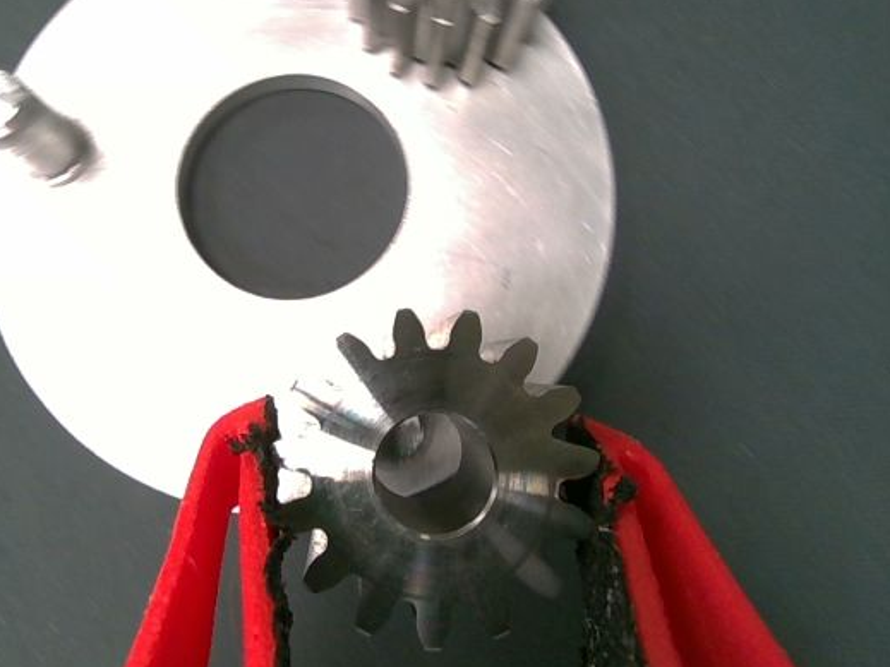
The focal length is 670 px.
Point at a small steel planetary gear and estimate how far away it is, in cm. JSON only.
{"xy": [410, 494], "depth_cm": 8.4}
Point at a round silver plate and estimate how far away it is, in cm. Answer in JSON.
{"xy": [136, 345], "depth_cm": 13.3}
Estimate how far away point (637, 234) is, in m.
0.141
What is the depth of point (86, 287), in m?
0.134
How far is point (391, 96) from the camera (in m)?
0.138
